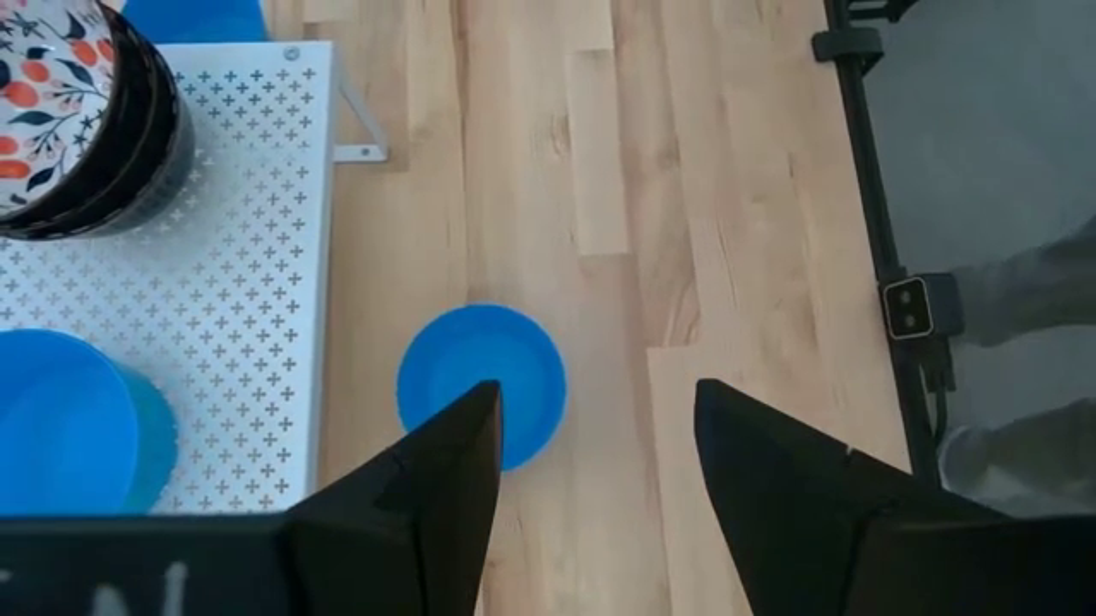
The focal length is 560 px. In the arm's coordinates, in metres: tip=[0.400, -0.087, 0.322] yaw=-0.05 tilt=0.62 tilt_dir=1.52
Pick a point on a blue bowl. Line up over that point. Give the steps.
Blue bowl: pixel (89, 452)
Where the gripper would land: (568, 451)
Error right in the picture ≈ -0.261 m
Error up in the picture ≈ -0.004 m
Picture right, in the arm's axes = (cos(yaw), sin(yaw)) = (cos(-0.05), sin(-0.05)) = (0.999, -0.050)
Picture up, in the arm's axes = (-sin(yaw), cos(yaw)) = (0.050, 0.999)
Move = error right * picture right + error up * picture up = -0.261 * (0.999, -0.050) + (-0.004) * (0.050, 0.999) = (-0.261, 0.009) m
Target = tip + move = (0.400, -0.087) + (-0.261, 0.009) = (0.139, -0.078) m
Length of the move = sqrt((-0.261)^2 + 0.009^2) = 0.261 m
Lined up to begin with (within 0.02 m)? 0.261 >= 0.02, so no
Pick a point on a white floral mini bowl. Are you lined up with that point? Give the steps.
White floral mini bowl: pixel (55, 31)
Where the gripper would land: (568, 451)
Error right in the picture ≈ -0.258 m
Error up in the picture ≈ 0.199 m
Picture right, in the arm's axes = (cos(yaw), sin(yaw)) = (cos(-0.05), sin(-0.05)) = (0.999, -0.050)
Picture up, in the arm's axes = (-sin(yaw), cos(yaw)) = (0.050, 0.999)
Move = error right * picture right + error up * picture up = -0.258 * (0.999, -0.050) + 0.199 * (0.050, 0.999) = (-0.248, 0.212) m
Target = tip + move = (0.400, -0.087) + (-0.248, 0.212) = (0.152, 0.125) m
Length of the move = sqrt((-0.248)^2 + 0.212^2) = 0.326 m
Lined up (within 0.02 m)? 0.326 >= 0.02, so no
